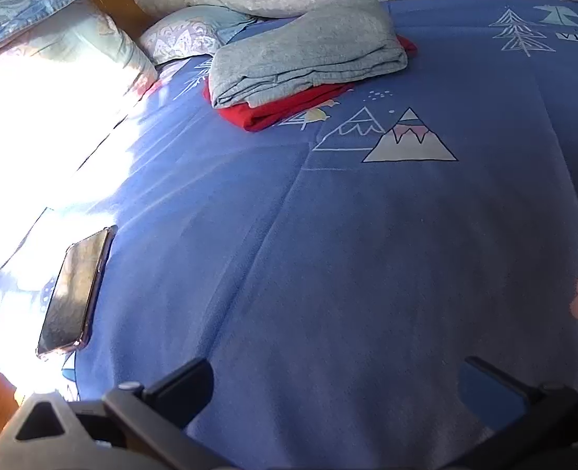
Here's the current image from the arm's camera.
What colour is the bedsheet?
Blue
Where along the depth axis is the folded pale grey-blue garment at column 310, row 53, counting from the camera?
about 17.9 inches
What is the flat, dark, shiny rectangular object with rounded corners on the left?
It is a phone.
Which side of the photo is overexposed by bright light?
The left side is overexposed, especially towards the upper left.
